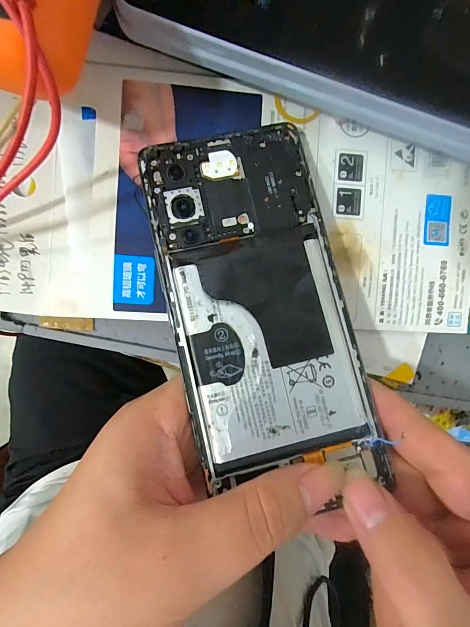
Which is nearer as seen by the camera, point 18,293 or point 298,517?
point 298,517

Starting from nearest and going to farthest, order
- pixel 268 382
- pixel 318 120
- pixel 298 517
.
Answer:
pixel 298 517
pixel 268 382
pixel 318 120

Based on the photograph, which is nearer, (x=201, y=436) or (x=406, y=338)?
(x=201, y=436)

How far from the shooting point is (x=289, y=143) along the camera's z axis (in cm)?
14.6

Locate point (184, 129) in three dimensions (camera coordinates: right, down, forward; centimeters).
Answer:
(-2.3, -8.6, 14.9)

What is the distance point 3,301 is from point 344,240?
160 millimetres

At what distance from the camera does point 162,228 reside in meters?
0.136

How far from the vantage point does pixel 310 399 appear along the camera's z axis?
0.130 metres

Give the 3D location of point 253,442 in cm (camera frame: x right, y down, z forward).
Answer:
(0.7, 5.1, 12.6)

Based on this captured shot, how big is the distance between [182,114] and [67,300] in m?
0.101

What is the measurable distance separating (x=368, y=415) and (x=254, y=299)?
6.7cm

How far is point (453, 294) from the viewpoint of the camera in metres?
0.163

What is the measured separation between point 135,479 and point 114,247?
95 millimetres

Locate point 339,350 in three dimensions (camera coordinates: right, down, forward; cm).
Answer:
(4.3, 1.5, 13.4)

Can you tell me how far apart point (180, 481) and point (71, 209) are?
4.84 inches

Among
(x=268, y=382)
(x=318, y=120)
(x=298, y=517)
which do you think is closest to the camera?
(x=298, y=517)

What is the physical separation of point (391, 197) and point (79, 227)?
0.489 feet

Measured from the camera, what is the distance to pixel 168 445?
4.66 inches

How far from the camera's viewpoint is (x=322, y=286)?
13.7cm

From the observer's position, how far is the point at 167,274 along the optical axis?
0.441 ft

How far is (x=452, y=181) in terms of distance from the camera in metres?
0.161

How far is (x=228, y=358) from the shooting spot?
0.428 feet

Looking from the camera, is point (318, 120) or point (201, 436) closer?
point (201, 436)
